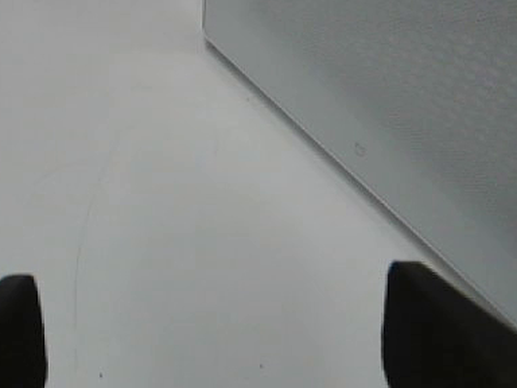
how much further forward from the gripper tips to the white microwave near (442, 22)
approximately 23.9 cm
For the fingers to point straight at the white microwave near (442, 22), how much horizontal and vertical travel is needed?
right 11.9 cm and up 2.0 cm
